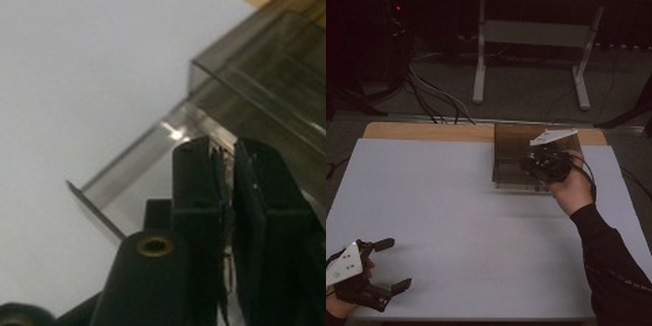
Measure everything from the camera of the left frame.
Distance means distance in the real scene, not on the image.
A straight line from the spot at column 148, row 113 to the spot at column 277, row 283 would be 23.7 centimetres long.
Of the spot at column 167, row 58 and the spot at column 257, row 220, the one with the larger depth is the spot at column 167, row 58.
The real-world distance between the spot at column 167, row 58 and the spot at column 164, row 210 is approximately 25.4 centimetres.
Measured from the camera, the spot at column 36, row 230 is 26.3 centimetres away.
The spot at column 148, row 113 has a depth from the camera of 30.6 centimetres.
